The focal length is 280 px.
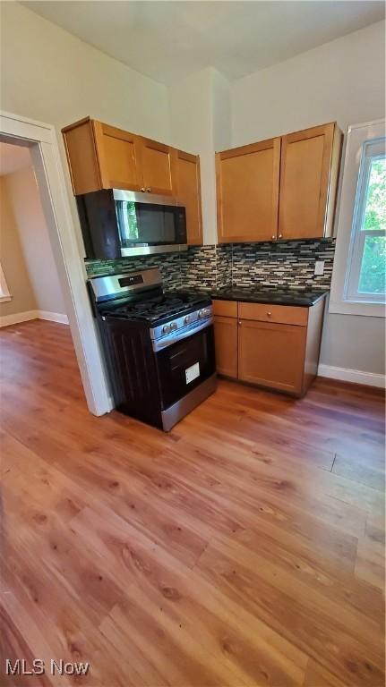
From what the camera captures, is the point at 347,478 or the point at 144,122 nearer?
the point at 347,478

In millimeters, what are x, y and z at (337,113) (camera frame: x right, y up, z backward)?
(1109, 1773, -2145)

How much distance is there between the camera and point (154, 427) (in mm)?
2211

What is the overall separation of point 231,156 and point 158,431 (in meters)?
2.34

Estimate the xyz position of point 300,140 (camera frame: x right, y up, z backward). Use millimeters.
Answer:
(782, 1476, -2029)

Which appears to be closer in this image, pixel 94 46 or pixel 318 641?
pixel 318 641

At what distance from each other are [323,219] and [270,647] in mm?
2403

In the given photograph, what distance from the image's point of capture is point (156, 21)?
1.75m

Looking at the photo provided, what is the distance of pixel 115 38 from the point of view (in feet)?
6.16

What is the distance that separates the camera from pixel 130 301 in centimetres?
232

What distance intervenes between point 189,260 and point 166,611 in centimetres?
260

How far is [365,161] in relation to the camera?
7.04 feet

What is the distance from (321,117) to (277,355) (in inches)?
75.9

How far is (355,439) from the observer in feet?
6.41

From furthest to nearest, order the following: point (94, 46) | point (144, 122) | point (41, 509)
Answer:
point (144, 122) → point (94, 46) → point (41, 509)

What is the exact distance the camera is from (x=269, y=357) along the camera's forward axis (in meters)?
2.44

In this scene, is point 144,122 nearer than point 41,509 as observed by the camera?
No

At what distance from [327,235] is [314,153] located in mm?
583

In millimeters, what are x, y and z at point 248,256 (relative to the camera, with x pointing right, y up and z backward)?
(561, 883, -2820)

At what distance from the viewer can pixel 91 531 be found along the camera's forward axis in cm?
144

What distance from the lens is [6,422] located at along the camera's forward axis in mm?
2408

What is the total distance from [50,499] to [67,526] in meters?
0.25

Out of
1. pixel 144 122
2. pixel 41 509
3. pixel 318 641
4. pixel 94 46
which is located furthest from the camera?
pixel 144 122
